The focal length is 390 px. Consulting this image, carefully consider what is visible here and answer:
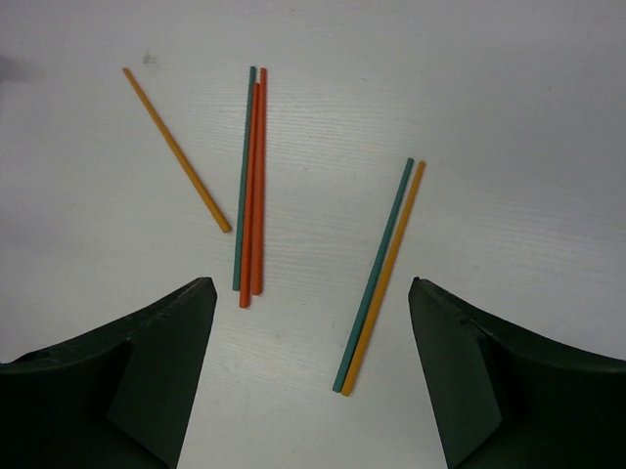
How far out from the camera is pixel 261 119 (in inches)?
12.39

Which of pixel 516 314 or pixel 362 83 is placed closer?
pixel 516 314

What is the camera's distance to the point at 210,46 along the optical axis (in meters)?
0.331

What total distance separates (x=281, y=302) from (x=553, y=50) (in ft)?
0.869

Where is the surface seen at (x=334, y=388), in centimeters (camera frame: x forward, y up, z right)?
(30.1, -12.2, 1.9)

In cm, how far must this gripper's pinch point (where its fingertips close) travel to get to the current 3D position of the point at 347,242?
15.2

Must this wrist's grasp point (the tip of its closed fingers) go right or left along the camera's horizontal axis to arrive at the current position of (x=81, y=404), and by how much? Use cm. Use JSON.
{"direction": "left", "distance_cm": 3.9}

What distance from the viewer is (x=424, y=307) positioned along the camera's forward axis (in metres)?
0.127

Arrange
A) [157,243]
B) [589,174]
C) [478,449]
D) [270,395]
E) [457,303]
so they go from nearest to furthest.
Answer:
[478,449], [457,303], [589,174], [270,395], [157,243]

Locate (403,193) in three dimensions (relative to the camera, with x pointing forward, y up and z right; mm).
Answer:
(284, 29, 69)

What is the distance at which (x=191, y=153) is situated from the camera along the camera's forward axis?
0.338 meters

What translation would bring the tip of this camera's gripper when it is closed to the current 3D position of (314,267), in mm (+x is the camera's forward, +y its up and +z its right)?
(157, -6, 4)

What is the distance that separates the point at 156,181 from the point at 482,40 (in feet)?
0.939

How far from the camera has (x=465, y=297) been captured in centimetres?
27.3

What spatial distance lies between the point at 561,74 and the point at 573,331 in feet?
0.562

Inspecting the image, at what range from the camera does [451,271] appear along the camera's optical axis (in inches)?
10.85

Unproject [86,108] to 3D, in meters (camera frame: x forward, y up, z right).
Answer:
(0.373, 0.121, -0.218)

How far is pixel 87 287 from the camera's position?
0.374 meters

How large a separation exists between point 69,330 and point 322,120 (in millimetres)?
322

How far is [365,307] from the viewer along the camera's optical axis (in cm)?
29.2

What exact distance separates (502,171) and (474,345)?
0.700ft

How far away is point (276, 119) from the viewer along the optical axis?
0.314 m

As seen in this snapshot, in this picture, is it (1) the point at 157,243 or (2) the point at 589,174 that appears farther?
(1) the point at 157,243

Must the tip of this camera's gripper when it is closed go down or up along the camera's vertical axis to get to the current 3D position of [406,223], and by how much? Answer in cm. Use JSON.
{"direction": "up", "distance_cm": 2.8}

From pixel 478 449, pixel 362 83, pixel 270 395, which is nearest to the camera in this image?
pixel 478 449

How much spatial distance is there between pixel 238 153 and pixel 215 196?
0.042m

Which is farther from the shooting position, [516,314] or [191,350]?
[516,314]
